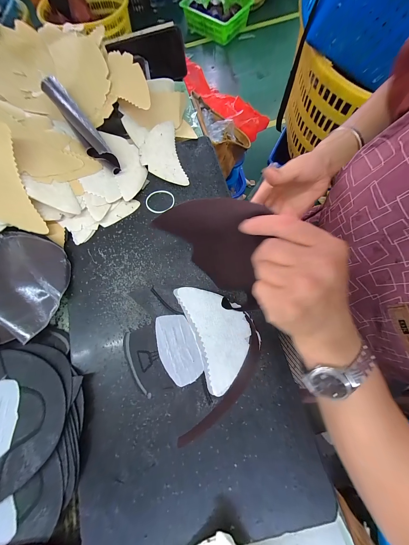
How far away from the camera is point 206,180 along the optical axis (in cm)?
34.9

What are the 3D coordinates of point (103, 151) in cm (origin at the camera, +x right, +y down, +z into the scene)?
(-16.6, -19.9, 31.4)

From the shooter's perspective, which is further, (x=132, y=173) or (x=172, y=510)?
(x=132, y=173)

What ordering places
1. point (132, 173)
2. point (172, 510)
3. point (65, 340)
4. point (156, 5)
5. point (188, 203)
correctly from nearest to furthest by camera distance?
point (188, 203) < point (172, 510) < point (65, 340) < point (132, 173) < point (156, 5)

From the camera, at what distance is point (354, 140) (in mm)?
234

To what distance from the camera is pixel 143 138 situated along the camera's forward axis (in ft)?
1.18

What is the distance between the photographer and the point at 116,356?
0.918 feet

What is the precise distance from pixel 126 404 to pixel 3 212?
0.33 m

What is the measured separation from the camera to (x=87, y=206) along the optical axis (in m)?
0.32

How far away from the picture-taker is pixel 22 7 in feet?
3.38

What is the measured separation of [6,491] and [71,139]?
0.50 m

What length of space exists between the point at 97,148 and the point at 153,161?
90 millimetres

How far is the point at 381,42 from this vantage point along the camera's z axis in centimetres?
36.2

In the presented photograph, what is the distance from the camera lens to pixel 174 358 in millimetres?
267

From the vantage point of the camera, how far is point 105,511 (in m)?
0.23

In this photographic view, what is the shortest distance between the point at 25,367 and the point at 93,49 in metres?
0.52

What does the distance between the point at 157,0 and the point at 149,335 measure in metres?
2.63

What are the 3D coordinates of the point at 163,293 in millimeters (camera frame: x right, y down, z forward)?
(-62, 32, 291)

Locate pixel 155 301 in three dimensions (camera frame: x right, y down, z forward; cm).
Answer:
(-7.4, 4.4, 28.8)

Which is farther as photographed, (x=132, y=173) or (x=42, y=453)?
(x=132, y=173)

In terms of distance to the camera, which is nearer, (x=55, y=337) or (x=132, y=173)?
(x=55, y=337)

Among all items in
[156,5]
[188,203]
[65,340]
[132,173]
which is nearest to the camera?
[188,203]

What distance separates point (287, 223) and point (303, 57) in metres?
0.60
